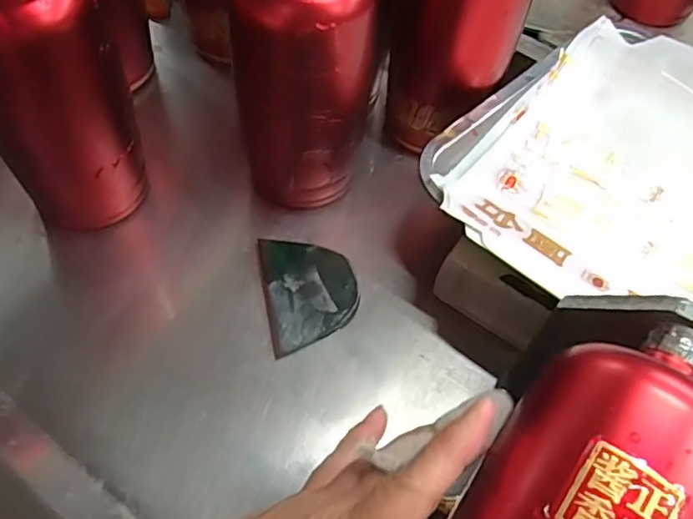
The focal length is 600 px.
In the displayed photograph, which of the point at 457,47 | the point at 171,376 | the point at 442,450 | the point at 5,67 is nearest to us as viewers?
the point at 442,450

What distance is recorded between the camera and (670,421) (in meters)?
0.222

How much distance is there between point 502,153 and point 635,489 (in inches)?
9.95

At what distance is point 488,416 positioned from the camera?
227 millimetres

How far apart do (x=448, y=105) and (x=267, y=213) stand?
0.150m

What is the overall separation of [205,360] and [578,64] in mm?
338

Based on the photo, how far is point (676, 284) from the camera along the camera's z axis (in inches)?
14.01

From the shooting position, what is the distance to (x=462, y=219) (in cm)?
33.3

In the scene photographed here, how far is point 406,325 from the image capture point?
383 millimetres

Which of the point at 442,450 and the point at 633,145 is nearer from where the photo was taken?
the point at 442,450

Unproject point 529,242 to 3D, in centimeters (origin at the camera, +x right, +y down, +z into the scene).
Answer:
(10.4, -1.0, 34.1)

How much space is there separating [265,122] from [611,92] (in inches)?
9.96

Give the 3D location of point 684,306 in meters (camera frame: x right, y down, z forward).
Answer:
(0.144, 0.020, 0.255)

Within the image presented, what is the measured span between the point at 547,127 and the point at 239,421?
0.283 m

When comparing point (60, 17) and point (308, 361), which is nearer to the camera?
point (60, 17)

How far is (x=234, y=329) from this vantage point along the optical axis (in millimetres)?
376

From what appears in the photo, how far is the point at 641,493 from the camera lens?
0.195m

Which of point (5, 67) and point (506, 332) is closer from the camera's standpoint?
point (5, 67)

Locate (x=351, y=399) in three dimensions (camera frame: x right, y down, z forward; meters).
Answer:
(0.003, 0.082, 0.352)

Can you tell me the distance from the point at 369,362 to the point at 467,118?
0.175 metres

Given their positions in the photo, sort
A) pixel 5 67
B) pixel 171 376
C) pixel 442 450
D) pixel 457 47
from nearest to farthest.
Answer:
pixel 442 450 → pixel 5 67 → pixel 171 376 → pixel 457 47

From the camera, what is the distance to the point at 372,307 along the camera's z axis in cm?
38.9

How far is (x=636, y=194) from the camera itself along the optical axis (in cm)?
39.4
